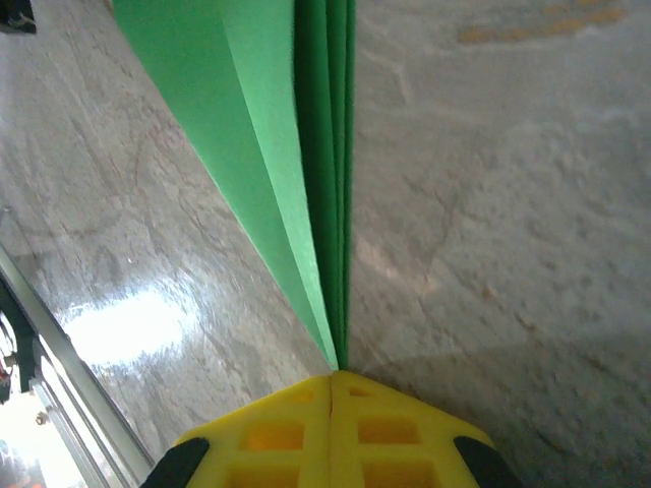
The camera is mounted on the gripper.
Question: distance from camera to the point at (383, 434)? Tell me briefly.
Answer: Estimated at 7.2 cm.

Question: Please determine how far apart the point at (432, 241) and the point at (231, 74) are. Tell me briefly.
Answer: Looks like 6.5 cm.

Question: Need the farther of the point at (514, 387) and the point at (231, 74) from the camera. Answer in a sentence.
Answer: I think the point at (231, 74).

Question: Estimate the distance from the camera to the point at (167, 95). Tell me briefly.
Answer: 12.0 cm from the camera.

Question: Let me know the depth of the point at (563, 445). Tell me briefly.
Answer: Roughly 6.5 cm from the viewpoint.

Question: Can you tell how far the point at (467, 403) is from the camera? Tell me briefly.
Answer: Roughly 7.5 cm.

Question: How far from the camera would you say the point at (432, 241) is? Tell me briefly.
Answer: About 7.3 cm from the camera.

